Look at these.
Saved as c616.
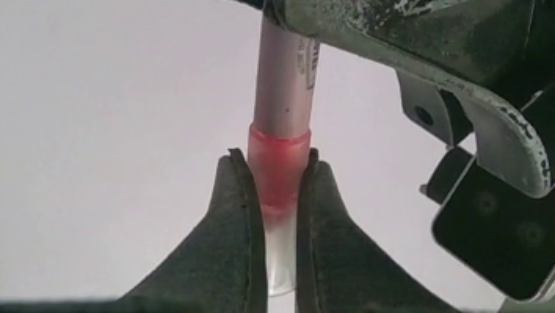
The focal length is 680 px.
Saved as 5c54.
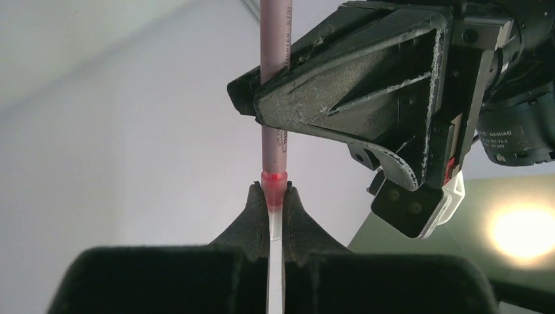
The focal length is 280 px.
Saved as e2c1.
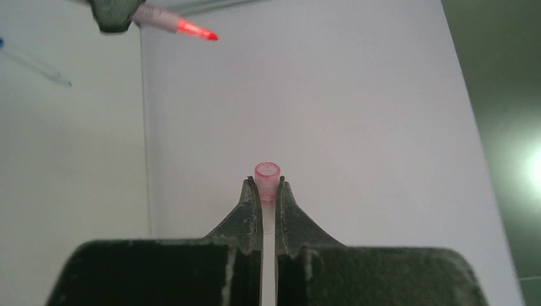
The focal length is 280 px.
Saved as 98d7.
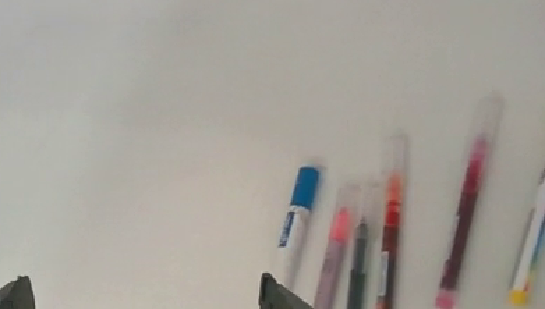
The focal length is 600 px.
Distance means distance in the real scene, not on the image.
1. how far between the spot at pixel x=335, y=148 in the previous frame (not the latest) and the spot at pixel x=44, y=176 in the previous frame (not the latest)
around 0.647m
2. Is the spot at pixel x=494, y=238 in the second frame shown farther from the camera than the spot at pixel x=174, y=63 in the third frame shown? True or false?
true
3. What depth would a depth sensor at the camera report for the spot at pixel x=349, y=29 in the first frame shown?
around 0.111m
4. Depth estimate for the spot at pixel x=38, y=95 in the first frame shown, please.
around 0.837m
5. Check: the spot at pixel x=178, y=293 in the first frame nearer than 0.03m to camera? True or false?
false
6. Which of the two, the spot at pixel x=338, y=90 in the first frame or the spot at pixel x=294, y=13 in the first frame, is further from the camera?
the spot at pixel x=338, y=90 in the first frame
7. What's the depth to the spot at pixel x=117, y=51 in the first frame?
around 0.868m
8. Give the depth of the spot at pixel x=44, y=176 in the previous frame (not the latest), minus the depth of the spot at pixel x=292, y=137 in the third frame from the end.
-0.472m
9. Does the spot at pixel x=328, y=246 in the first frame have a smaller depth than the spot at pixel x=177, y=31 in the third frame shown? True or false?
true
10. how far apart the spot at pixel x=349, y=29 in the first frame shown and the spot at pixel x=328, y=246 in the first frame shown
around 0.038m
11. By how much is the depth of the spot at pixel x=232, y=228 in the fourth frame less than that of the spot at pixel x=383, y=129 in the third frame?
0.302m
